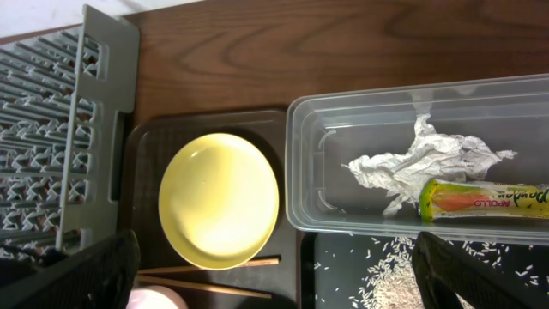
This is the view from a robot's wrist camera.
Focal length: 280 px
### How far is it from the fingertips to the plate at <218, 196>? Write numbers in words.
thirty-two centimetres

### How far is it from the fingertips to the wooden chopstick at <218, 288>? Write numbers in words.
thirty-four centimetres

